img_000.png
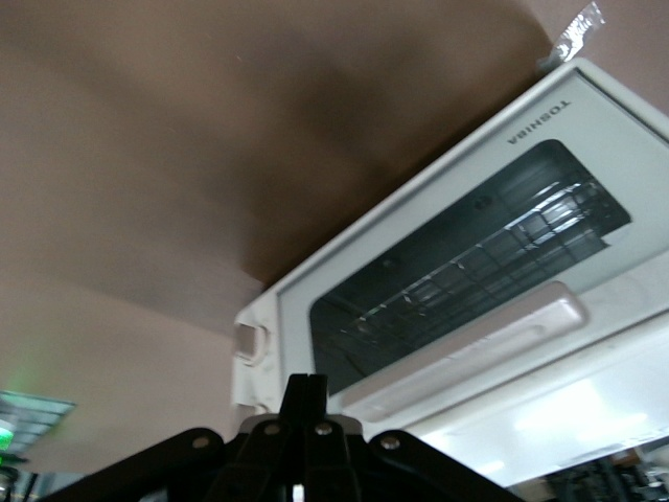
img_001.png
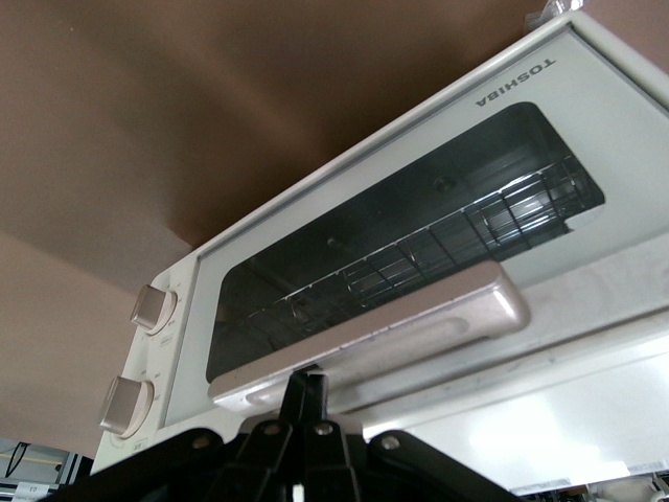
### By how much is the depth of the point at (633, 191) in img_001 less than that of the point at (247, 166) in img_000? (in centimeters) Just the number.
17.4

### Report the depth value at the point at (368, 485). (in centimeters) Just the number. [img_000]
9.8

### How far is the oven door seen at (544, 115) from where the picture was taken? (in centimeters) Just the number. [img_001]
19.0

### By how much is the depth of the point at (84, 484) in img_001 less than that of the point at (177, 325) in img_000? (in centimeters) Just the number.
37.0

